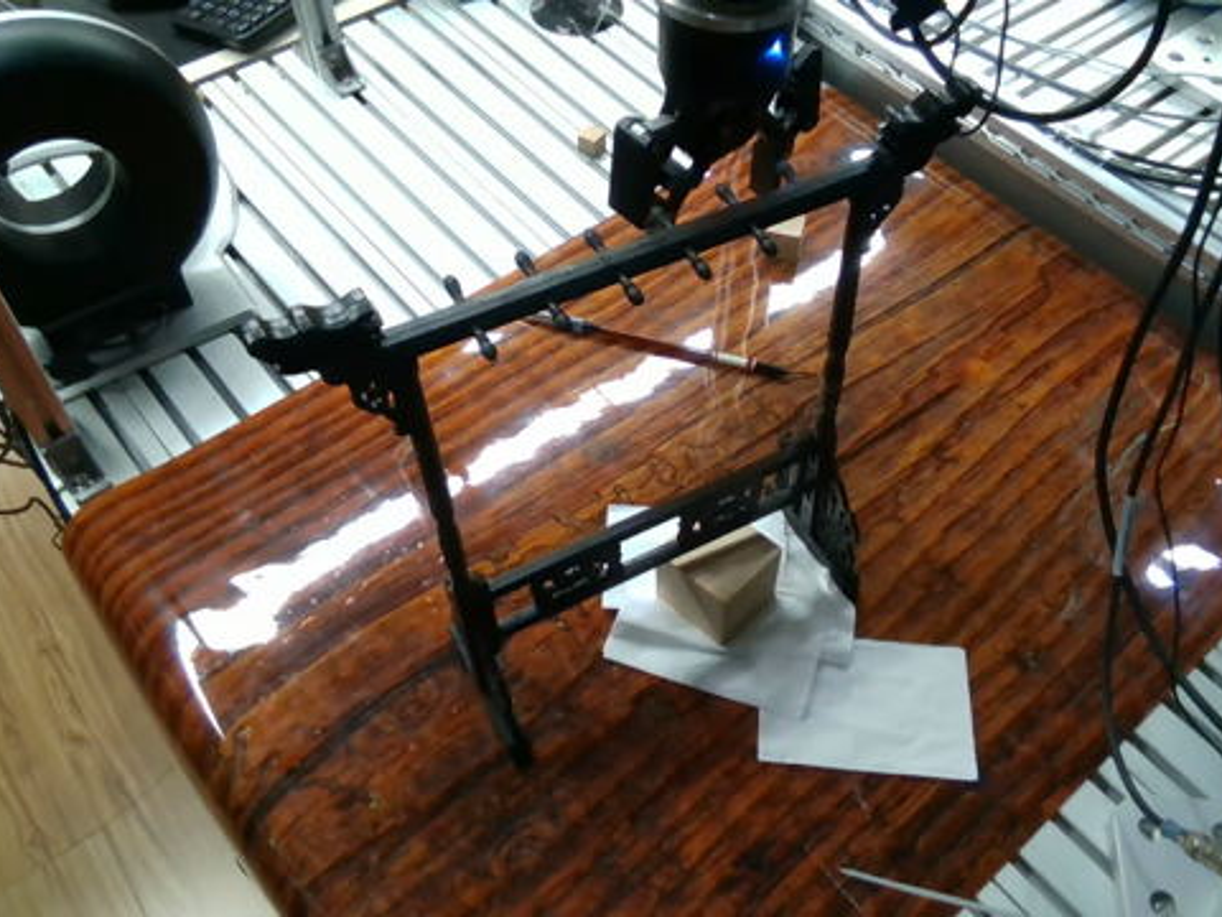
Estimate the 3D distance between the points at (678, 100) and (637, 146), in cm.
3.4
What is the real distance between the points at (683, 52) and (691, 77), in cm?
1.4
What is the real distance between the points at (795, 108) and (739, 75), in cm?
12.0
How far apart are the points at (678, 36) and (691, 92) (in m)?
0.03
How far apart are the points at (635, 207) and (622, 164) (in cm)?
2.5
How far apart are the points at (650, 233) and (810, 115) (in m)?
0.13
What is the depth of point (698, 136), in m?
0.66
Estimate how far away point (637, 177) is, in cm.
65.0
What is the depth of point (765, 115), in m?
0.68
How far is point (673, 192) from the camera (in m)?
0.68
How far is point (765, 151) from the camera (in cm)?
73.8
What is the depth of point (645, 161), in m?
0.64
